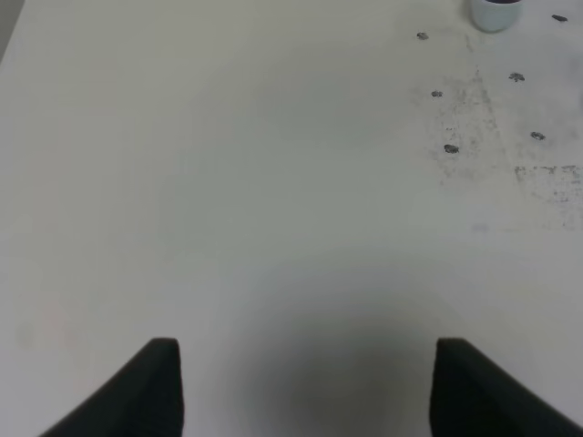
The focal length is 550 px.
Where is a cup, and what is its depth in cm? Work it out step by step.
Pixel: (495, 15)
Endpoints: (472, 16), (517, 16)
Apparent size = 517 − 472 = 45 px
Actual size ≈ 4.1 cm
Distance from the camera = focal length × actual size ÷ apparent size = 550 × 4.1 ÷ 45 = 50.1 cm
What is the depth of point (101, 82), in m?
0.513
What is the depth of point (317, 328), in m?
0.374
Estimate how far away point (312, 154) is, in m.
0.458
